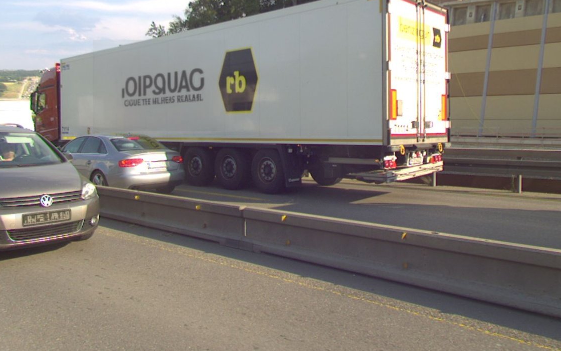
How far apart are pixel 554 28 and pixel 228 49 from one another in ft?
147

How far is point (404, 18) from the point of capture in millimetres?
9277

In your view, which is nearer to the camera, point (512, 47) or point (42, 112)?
point (42, 112)

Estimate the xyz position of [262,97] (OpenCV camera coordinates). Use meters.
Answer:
(-0.42, -1.69, 11.03)

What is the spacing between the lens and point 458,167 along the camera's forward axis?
11.5m

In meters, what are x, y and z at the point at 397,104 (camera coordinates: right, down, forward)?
(2.21, -1.31, 9.35)

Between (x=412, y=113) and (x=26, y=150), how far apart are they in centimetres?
677

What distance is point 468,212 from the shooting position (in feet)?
28.0

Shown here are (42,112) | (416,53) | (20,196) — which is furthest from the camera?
(42,112)

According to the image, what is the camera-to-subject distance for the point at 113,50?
1518 cm

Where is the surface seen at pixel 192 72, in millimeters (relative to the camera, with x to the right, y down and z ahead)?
(-2274, -2564, 12689)

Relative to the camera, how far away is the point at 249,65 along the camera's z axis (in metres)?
11.3

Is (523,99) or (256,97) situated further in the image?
(523,99)

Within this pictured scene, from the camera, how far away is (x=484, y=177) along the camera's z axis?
12153 mm

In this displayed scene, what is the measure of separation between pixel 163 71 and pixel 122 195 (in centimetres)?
631

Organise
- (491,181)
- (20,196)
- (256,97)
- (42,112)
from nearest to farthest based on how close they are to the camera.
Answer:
1. (20,196)
2. (256,97)
3. (491,181)
4. (42,112)

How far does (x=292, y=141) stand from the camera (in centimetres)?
1051

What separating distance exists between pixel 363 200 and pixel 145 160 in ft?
14.3

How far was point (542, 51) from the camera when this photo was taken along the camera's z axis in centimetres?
4633

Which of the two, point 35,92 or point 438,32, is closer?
point 438,32

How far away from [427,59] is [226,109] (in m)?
4.72

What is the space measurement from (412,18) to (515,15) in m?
45.7

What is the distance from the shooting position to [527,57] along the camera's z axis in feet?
155
